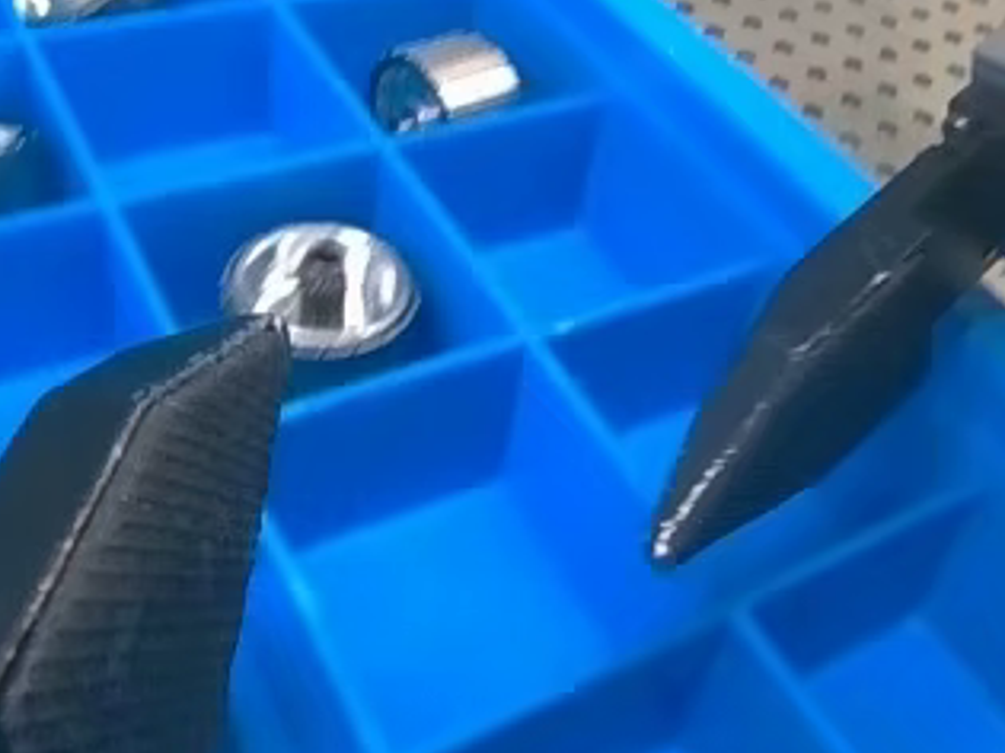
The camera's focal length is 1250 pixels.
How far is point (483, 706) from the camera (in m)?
0.18
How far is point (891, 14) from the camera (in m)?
0.40
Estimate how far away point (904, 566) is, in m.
0.19
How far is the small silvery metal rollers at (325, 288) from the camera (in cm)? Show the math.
True span ≈ 3.1 cm
Edges: (249, 242), (399, 334)
Apparent span = √((399 - 249)² + (334 - 242)²) = 176 px
Distance from the camera = focal length · true span / apparent span = 1250 · 3.1 / 176 = 22.0 cm
